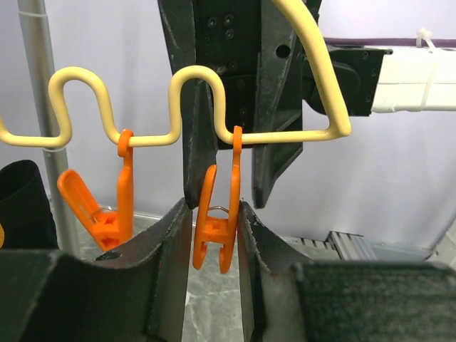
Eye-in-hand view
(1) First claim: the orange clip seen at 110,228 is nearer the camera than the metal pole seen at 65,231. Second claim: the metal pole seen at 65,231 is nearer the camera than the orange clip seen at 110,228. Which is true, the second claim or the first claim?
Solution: The first claim
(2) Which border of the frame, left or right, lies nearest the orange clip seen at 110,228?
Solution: Left
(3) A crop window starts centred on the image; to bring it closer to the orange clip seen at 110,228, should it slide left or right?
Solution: Left
